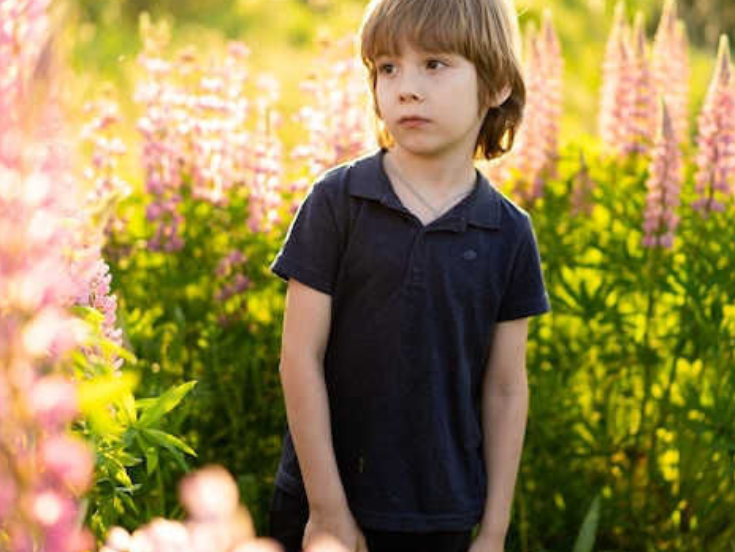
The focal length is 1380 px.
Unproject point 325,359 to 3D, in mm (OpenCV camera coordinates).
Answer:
(-85, 168, 2796)

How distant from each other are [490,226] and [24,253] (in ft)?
5.64

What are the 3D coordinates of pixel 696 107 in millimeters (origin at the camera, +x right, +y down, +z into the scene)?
(3707, -1902, 15612)

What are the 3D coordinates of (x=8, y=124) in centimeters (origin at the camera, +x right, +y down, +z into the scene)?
(-31, -13, 118)

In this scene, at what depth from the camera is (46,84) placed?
45.2 inches

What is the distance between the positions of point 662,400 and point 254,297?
1197 millimetres

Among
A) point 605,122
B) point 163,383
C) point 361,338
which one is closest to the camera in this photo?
point 361,338

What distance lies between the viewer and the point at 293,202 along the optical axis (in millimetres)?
4079

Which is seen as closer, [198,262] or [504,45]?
[504,45]

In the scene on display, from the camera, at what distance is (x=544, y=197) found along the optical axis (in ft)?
14.0

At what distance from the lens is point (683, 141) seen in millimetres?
4325

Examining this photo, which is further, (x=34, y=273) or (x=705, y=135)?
(x=705, y=135)

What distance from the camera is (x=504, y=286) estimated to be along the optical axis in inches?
111

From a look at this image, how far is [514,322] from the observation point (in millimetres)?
2848

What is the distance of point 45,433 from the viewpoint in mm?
1287

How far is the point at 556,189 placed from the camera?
433cm

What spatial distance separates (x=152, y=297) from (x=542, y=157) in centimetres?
130

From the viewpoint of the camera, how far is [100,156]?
4027 mm

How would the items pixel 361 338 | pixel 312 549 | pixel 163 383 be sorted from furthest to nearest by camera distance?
pixel 163 383, pixel 361 338, pixel 312 549

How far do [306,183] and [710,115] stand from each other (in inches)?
48.0

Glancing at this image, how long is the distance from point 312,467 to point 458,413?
13.1 inches

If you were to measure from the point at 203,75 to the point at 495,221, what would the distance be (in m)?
1.85

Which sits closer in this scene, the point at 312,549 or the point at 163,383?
the point at 312,549
